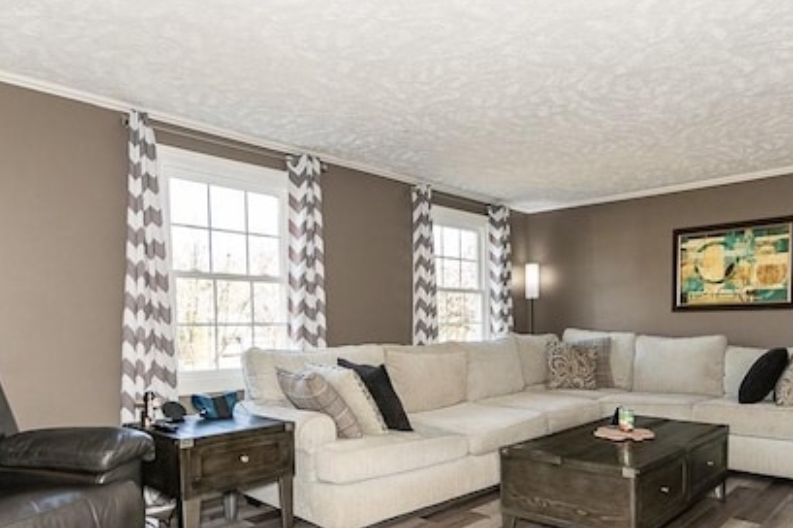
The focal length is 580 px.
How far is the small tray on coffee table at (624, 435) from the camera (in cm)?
309.4
